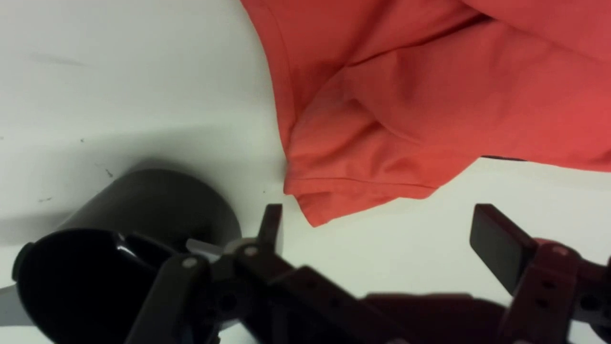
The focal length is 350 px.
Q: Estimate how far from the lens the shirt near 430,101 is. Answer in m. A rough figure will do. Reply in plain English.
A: Somewhere near 0.21 meters.
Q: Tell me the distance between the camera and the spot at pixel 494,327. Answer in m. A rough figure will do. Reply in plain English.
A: It's about 0.08 meters away.
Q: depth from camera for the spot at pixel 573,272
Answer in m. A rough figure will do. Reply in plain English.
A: 0.10 meters.
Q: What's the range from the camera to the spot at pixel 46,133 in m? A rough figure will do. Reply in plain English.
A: It's 0.24 meters away.
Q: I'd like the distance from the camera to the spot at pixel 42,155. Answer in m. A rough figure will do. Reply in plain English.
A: Roughly 0.25 meters from the viewpoint.
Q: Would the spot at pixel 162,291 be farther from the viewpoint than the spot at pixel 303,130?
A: nope
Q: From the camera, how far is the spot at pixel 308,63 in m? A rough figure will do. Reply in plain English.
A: That's 0.21 meters.
